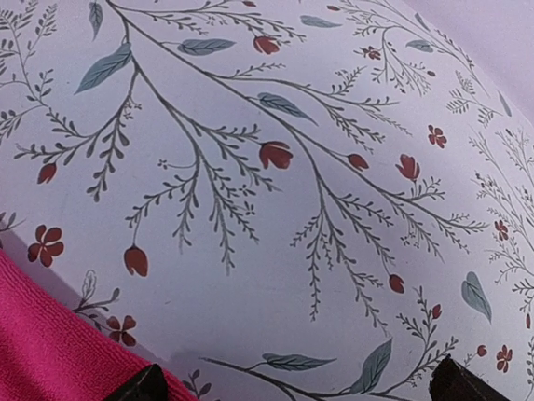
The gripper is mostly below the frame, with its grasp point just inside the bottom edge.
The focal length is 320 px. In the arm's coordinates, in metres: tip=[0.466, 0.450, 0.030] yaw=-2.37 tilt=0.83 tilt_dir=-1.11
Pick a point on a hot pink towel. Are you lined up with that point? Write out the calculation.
Hot pink towel: at (59, 367)
Going straight down, the gripper lands at: (283, 376)
Error right in the picture ≈ -0.083 m
Error up in the picture ≈ -0.001 m
Picture right, in the arm's axes = (cos(yaw), sin(yaw)) = (cos(-2.37), sin(-2.37)) = (-0.717, -0.697)
Picture up, in the arm's axes = (-sin(yaw), cos(yaw)) = (0.697, -0.717)
Move = error right · picture right + error up · picture up = -0.083 · (-0.717, -0.697) + (-0.001) · (0.697, -0.717) = (0.059, 0.059) m
New position = tip + move = (0.466, 0.450) + (0.059, 0.059) = (0.525, 0.509) m
Distance to move = √(0.059² + 0.059²) = 0.083 m
Lined up (within 0.02 m)? 0.083 ≥ 0.02, so no
